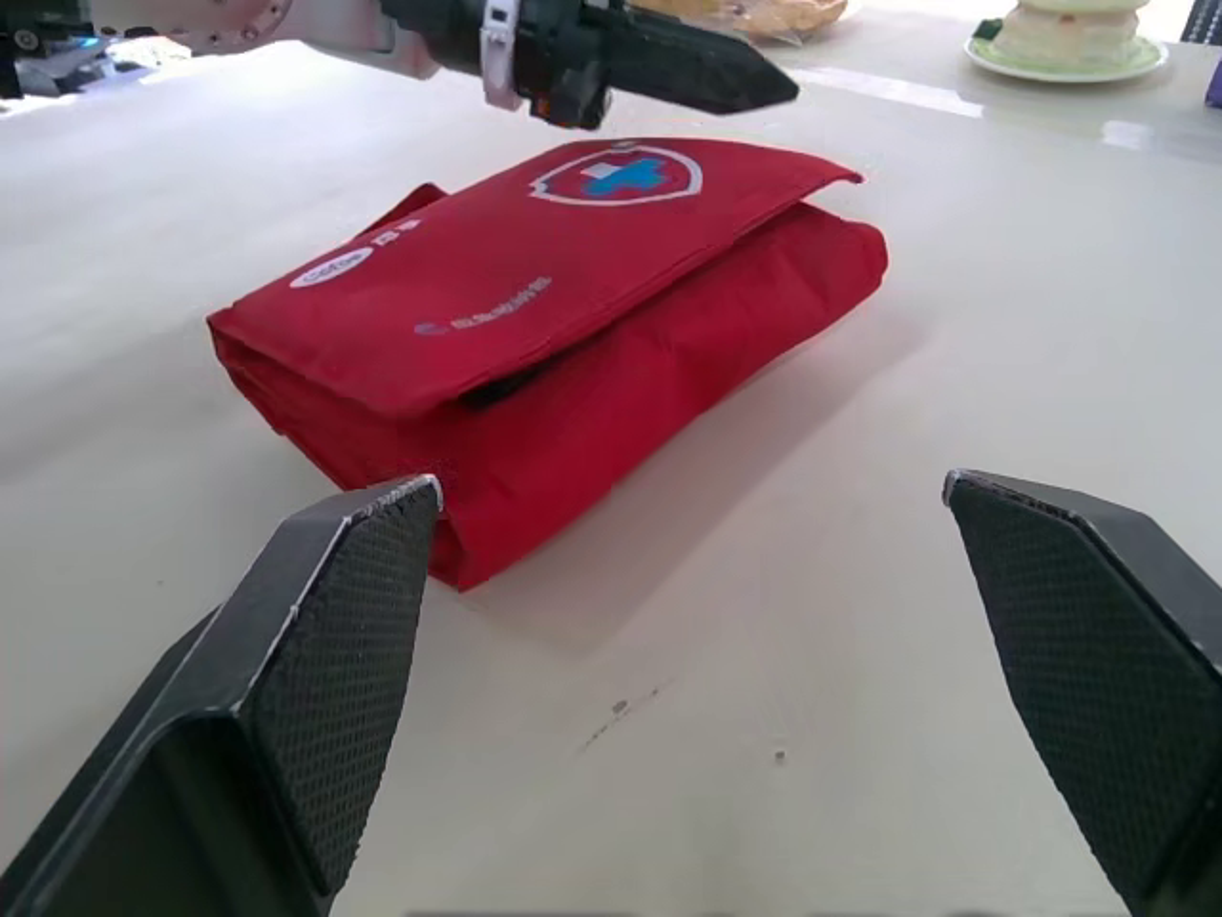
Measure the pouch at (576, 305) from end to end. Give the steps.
Real size ≈ 19.4 cm
Edge pixels: (318, 467), (815, 156)
Size in the image = √((815 − 318)² + (467 − 156)²) = 586 px
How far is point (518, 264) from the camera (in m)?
0.229
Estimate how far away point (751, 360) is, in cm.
23.3
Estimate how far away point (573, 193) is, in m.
0.258
